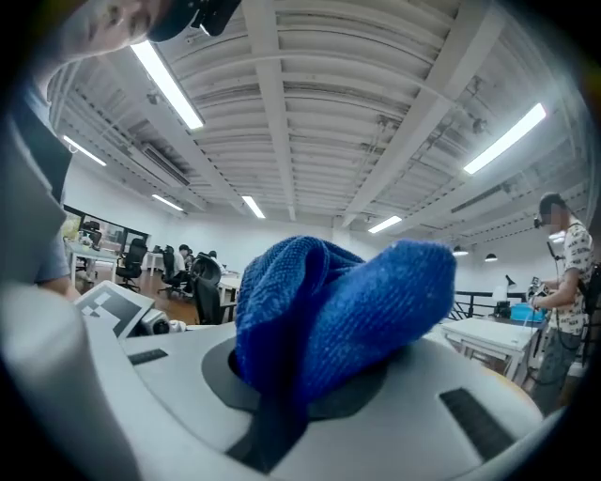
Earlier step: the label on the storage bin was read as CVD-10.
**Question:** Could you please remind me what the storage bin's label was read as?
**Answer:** The storage bin's label was read as CVD-10.

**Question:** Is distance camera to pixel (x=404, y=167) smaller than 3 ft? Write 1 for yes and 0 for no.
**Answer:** 0

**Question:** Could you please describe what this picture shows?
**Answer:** A fisheye view of a bright, open workspace shows a bunched-up blue cloth close to the camera, with people, desks and office chairs around the room.

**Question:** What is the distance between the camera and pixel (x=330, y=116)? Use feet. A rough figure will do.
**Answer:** 4 ft.

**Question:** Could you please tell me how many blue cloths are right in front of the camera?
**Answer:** One

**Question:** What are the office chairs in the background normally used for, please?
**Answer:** Sitting on at a desk

